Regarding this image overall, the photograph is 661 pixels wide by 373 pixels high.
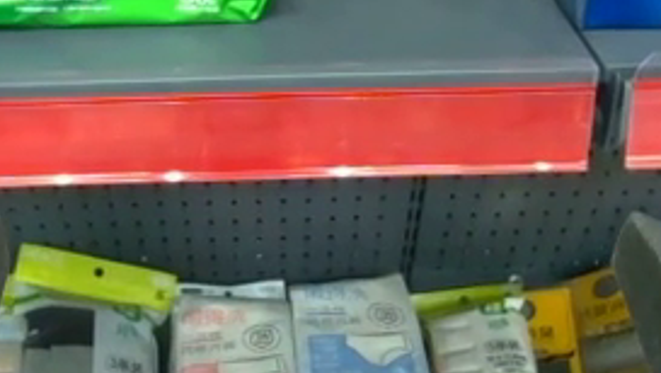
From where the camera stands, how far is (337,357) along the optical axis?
730mm

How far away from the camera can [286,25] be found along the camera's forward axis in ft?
1.335

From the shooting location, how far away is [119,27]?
404 mm

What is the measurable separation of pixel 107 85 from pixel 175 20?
6.9 centimetres

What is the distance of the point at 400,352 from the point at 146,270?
26.1 cm

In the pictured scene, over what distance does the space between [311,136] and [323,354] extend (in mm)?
410

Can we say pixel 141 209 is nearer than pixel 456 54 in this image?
No

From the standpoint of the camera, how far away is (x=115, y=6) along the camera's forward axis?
39.6cm

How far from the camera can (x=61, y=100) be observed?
346mm

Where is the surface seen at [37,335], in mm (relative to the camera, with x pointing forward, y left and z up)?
(700, 270, -137)

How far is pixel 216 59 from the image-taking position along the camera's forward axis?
374mm

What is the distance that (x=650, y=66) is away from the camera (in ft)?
1.251

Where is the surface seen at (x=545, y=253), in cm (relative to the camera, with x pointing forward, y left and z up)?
(85.3, -22.0, -7.1)

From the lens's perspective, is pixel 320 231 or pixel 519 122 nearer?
pixel 519 122

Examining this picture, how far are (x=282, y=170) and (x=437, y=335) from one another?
1.526 ft

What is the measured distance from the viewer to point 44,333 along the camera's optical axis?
70.1cm

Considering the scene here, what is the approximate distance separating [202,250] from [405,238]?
20.5cm

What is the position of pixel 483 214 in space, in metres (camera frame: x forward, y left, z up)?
(0.814, -0.148, -0.030)

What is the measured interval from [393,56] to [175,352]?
443 millimetres

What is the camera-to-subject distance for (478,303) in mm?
816

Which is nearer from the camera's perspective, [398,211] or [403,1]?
[403,1]
